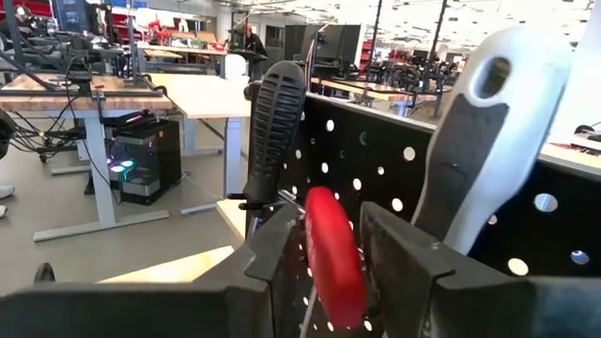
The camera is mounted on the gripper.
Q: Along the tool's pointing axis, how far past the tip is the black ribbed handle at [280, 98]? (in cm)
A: about 7.7 centimeters
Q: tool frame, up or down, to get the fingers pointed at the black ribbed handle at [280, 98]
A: up
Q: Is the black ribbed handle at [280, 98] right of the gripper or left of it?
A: left
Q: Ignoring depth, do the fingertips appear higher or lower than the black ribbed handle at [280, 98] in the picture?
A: lower
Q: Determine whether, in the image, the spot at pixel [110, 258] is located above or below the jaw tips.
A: below
